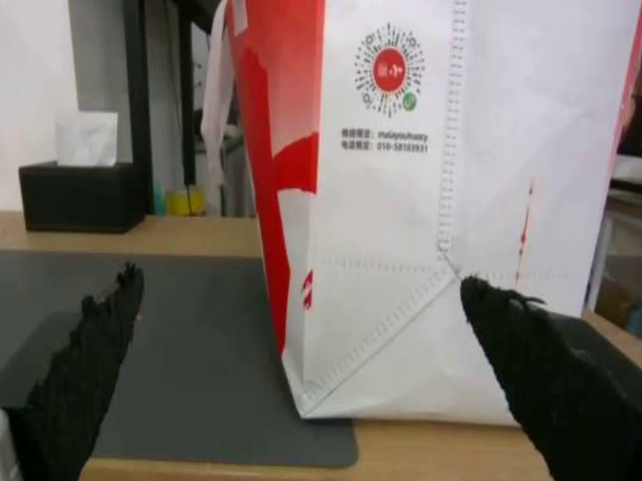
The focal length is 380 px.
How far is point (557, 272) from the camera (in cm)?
26.8
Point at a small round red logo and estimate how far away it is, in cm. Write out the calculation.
Location: (391, 69)
Opposite edges: (373, 74), (405, 66)
Apparent span = √((405 − 373)² + (74 − 66)²) = 33 px
Actual span ≈ 2.1 cm
Depth = focal length × actual span / apparent span = 380 × 2.1 / 33 = 24.2 cm
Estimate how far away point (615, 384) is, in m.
0.07
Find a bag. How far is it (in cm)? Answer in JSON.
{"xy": [430, 138], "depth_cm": 25.2}
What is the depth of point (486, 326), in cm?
10.9
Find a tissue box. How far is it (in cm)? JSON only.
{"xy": [66, 198], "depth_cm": 72.8}
